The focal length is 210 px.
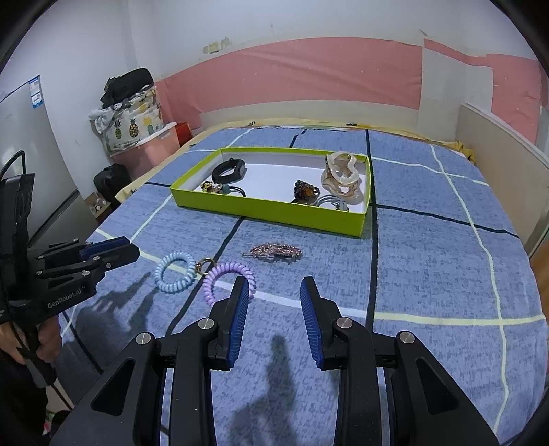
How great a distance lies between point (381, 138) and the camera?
0.40 m

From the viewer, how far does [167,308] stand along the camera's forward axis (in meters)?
0.18

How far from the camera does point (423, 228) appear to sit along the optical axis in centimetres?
21.5

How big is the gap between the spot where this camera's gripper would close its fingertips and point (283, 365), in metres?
0.07

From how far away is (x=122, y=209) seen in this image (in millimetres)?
340

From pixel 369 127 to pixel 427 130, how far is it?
41.6 centimetres

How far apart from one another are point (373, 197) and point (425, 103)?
4.174 feet

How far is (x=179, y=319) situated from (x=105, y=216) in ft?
5.01

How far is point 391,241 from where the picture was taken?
20.8 cm

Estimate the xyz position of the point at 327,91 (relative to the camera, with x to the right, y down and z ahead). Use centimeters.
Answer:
(35.5, -91.3, 113.9)

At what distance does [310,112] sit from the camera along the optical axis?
1.29m

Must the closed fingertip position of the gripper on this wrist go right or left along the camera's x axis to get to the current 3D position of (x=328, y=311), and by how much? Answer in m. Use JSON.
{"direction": "right", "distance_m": 0.023}

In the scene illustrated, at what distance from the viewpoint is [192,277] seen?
20.4cm

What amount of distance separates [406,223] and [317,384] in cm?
20.7

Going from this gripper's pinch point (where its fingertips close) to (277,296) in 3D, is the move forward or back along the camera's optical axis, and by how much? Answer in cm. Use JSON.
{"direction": "forward", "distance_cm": 5.2}

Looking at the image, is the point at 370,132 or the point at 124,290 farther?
the point at 370,132

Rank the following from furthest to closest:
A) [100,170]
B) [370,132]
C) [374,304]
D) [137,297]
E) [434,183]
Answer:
[100,170]
[370,132]
[434,183]
[137,297]
[374,304]

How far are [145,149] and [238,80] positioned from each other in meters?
0.84

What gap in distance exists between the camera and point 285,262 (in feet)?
0.69

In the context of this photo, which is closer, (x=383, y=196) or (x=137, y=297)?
(x=137, y=297)

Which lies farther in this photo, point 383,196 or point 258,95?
point 258,95

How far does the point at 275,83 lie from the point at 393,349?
1.58 metres

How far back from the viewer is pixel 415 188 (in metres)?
0.28

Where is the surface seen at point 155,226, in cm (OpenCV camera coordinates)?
(-17.6, -0.6, 28.2)

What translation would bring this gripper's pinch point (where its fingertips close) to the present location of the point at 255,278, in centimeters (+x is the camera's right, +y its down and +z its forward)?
(-1.8, 0.9, 6.9)

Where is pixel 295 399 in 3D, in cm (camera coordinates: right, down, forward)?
(1.6, 11.9, 11.4)

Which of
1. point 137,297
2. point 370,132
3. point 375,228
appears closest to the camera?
point 137,297
